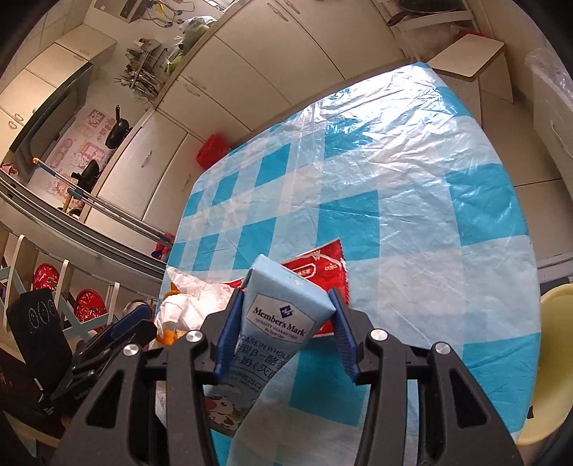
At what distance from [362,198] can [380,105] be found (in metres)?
0.122

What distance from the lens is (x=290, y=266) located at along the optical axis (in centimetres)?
18.4

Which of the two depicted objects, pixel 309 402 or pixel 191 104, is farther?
pixel 191 104

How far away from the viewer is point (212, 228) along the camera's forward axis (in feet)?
1.059

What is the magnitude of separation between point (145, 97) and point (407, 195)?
2296 mm

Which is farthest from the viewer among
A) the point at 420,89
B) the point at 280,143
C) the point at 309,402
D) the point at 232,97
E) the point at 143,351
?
the point at 232,97

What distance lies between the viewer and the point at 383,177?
0.526 feet

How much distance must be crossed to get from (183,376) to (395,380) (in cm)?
6.7

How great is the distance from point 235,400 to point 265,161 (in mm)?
285

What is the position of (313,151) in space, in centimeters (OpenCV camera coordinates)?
(3.0, -10.0, 23.4)

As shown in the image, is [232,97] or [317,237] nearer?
[317,237]

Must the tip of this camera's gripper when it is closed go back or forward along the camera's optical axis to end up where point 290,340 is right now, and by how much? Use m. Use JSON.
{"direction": "back", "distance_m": 0.030}

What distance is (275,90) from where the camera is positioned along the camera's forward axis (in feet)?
3.525

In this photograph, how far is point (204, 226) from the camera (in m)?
0.345

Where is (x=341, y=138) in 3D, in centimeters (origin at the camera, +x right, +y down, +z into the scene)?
(5.8, -10.8, 21.2)

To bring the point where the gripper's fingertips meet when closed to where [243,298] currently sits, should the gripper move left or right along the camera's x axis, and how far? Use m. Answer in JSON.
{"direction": "left", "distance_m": 0.022}

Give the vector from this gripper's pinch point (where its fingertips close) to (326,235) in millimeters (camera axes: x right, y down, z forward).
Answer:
(32, -41, 48)

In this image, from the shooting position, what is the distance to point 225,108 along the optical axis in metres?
1.220

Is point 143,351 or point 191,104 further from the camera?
point 191,104

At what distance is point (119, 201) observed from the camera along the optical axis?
3.291ft

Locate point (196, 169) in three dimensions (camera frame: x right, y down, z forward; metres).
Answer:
(-0.654, -0.515, 1.450)

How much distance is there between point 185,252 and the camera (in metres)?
0.359

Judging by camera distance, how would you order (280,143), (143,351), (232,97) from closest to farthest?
(143,351), (280,143), (232,97)

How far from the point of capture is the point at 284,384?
0.463ft

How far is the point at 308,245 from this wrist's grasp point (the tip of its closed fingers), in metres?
0.068

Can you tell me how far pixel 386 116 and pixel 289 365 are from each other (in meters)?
0.242

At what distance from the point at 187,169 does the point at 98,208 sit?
84.1 centimetres
